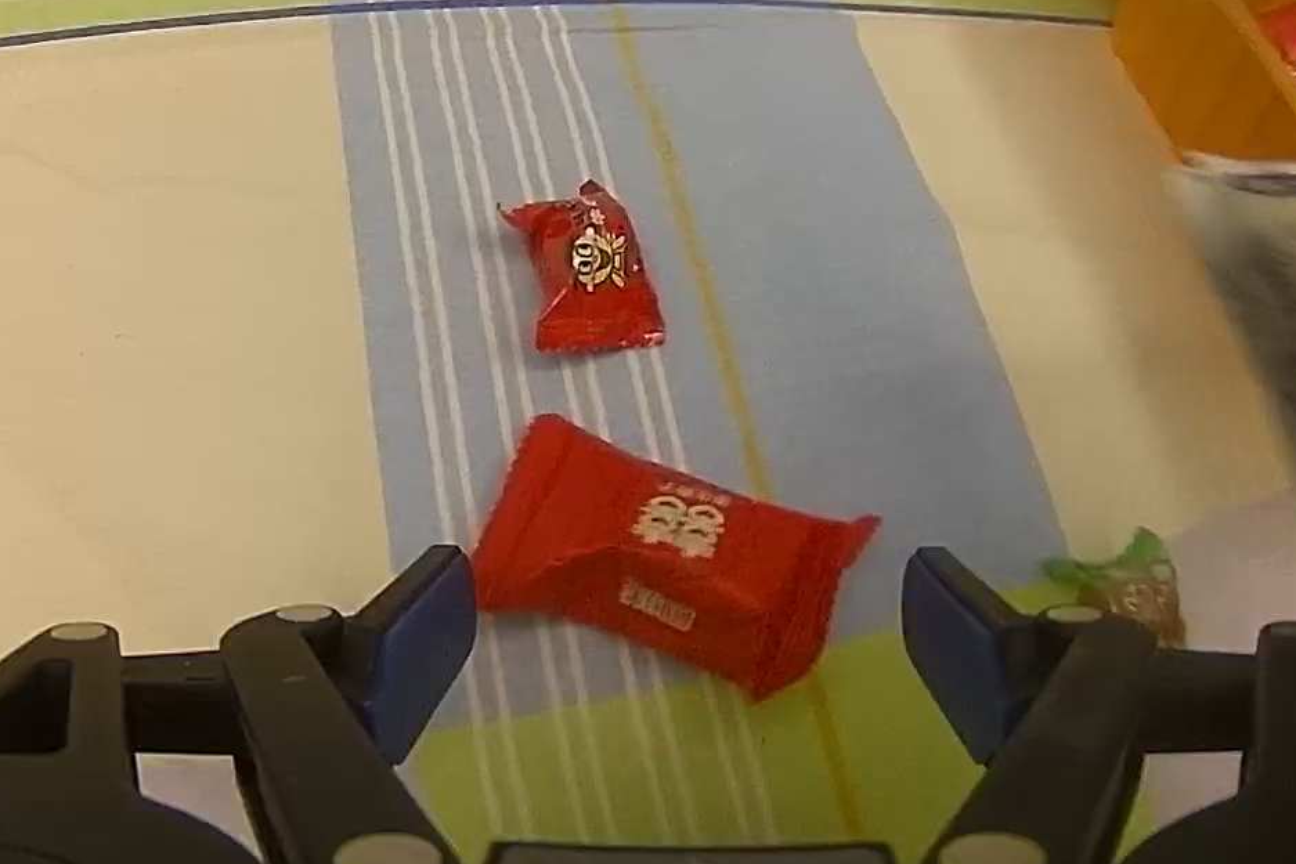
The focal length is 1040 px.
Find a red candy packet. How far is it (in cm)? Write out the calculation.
Location: (598, 535)
Opposite edges: (497, 505), (831, 613)
Size in the image = √((831 − 497)² + (613 − 505)²) = 351 px
Real size ≈ 6.4 cm
Depth = focal length × real size ÷ size in the image = 1040 × 6.4 ÷ 351 = 19.0 cm
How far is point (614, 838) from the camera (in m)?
0.169
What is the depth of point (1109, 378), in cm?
25.6
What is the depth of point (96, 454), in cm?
17.5
